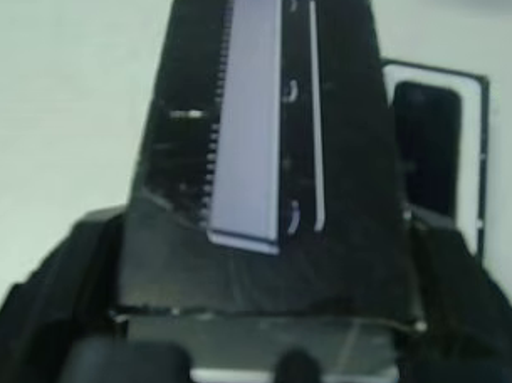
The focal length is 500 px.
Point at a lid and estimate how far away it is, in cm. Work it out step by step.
Position in the image: (262, 155)
Endpoints: (146, 134), (395, 149)
Size in pixels = sqrt((395 - 146)**2 + (149 - 134)**2) = 249 px
Actual size ~ 5.0 cm
Distance from the camera = focal length * actual size / size in pixels = 500 * 5.0 / 249 = 10.0 cm
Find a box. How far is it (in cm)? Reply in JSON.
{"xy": [475, 155], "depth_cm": 18.9}
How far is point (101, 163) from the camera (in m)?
0.211
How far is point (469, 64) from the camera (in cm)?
24.7
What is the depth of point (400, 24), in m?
0.259
